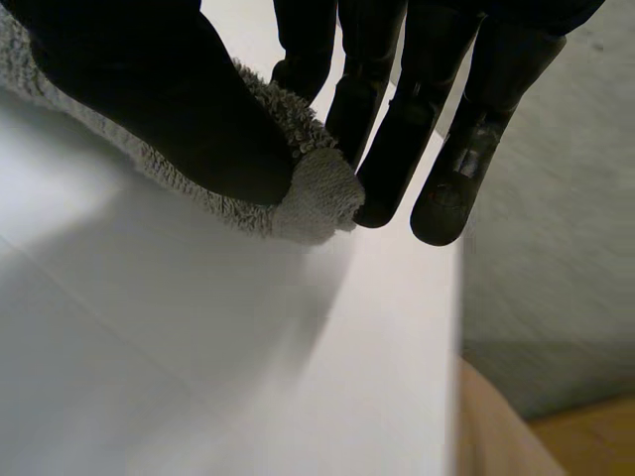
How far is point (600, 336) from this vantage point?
0.68 meters

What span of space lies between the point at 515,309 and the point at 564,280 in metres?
0.10

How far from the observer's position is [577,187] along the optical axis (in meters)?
0.57

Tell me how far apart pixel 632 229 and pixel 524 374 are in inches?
14.30

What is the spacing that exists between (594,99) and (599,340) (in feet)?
1.40

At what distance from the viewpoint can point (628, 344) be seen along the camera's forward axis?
26.38 inches

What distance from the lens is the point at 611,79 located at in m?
0.49

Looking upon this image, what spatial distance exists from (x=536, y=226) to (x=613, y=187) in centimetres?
11.3

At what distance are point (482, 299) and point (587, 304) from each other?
16.5 cm

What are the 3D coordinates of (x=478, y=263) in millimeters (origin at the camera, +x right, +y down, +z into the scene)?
(291, 50, 689)

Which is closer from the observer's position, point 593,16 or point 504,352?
point 593,16

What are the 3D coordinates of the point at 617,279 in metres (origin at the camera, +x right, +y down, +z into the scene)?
(0.481, 0.070, 0.614)

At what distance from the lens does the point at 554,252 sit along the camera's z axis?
62.9cm

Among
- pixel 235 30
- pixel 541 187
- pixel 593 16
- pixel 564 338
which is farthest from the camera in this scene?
pixel 564 338

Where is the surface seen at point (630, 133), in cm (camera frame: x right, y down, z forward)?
(41.8, -13.4, 51.1)

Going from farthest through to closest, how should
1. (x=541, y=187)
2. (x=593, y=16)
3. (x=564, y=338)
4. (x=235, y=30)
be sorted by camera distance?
(x=564, y=338) → (x=541, y=187) → (x=593, y=16) → (x=235, y=30)

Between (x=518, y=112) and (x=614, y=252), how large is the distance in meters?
0.27

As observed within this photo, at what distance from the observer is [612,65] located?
48.5cm

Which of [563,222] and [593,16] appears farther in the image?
[563,222]

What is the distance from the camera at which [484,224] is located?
25.49 inches

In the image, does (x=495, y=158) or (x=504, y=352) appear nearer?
(x=495, y=158)

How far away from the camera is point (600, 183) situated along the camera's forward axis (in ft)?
1.81

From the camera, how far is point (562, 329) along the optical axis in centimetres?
69.6
